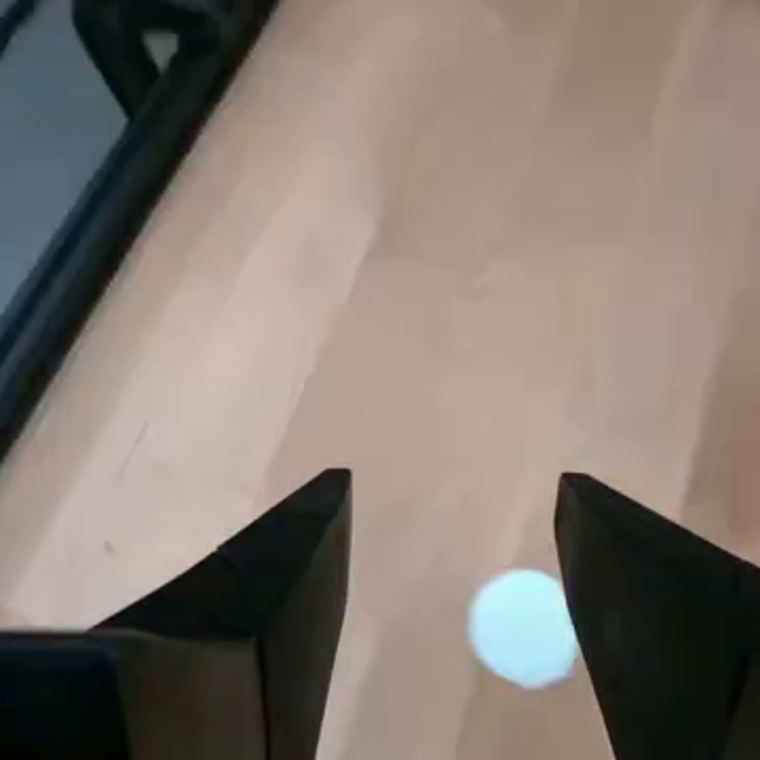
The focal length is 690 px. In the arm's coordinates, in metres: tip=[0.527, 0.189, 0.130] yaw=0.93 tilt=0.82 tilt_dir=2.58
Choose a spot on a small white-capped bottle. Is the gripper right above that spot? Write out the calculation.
Small white-capped bottle: pixel (520, 628)
Going straight down, the gripper lands at: (461, 622)
Gap right in the image ~ 0.014 m
Gap up in the image ~ -0.010 m
Image right, in the arm's axes = (cos(yaw), sin(yaw)) = (cos(0.93), sin(0.93)) = (0.598, 0.802)
Image up, in the arm's axes = (-sin(yaw), cos(yaw)) = (-0.802, 0.598)
Move = gap right * image right + gap up * image up = 0.014 * (0.598, 0.802) + (-0.010) * (-0.802, 0.598) = (0.016, 0.005) m
New position = tip + move = (0.527, 0.189) + (0.016, 0.005) = (0.543, 0.194) m
Length of the move = sqrt(0.016**2 + 0.005**2) = 0.017 m
Lined up (within 0.02 m)? 0.017 < 0.02, so yes
